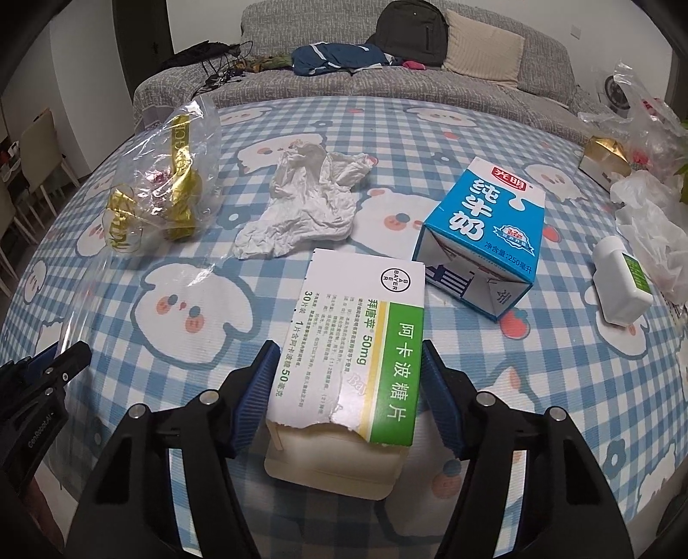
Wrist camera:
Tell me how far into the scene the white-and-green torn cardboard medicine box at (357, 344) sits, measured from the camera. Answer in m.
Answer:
0.110m, roughly.
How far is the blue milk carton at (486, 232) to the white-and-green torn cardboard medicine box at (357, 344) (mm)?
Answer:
Best guess: 86mm.
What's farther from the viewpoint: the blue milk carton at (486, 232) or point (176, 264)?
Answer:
Point (176, 264) is more distant.
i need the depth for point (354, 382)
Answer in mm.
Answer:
Point (354, 382) sits about 99mm away.
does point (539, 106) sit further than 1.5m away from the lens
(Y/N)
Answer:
N
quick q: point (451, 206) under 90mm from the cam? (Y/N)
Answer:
N
